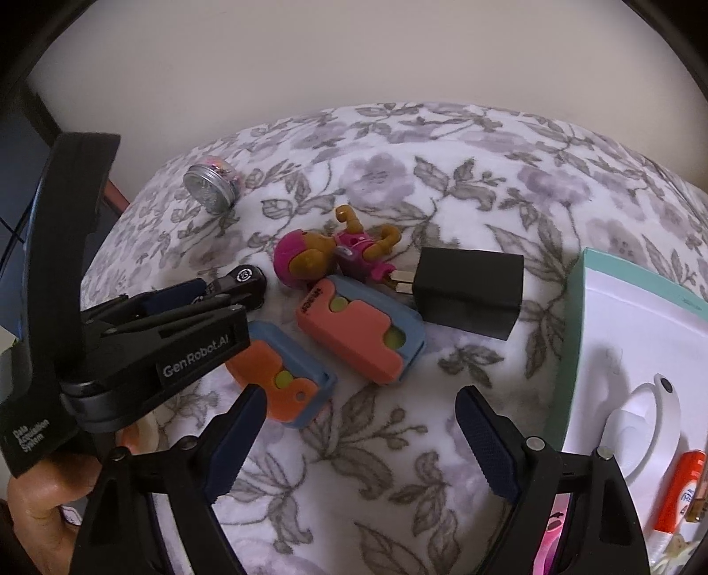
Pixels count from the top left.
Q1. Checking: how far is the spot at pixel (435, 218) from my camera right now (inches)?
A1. 7.1

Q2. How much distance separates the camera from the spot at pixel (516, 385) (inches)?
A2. 4.8

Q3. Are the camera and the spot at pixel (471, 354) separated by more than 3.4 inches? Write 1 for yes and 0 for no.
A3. 1

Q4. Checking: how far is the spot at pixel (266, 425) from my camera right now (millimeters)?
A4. 148

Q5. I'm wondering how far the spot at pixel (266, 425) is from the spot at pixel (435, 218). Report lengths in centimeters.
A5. 17.8

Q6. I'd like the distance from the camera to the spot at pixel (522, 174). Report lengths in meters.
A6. 0.178

